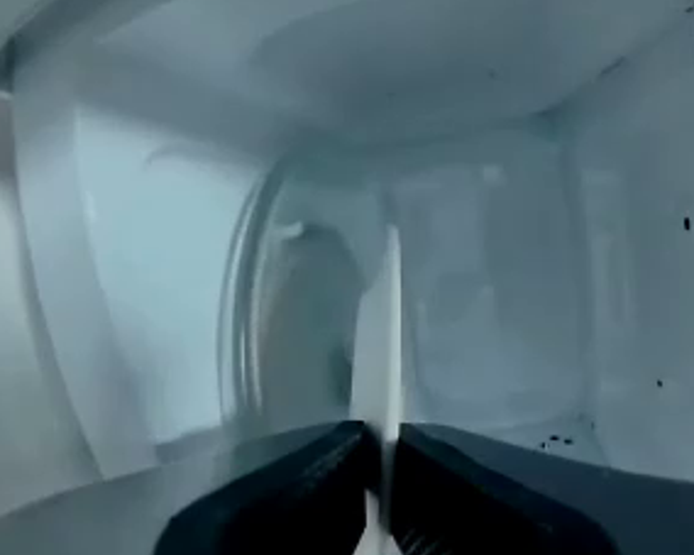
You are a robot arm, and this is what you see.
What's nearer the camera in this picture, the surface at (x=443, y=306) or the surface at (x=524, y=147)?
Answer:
The surface at (x=524, y=147).
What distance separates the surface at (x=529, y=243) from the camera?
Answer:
Approx. 28.5cm.
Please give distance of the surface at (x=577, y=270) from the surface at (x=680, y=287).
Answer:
Approx. 11.4cm.
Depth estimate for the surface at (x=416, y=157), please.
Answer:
Approx. 28.4cm.
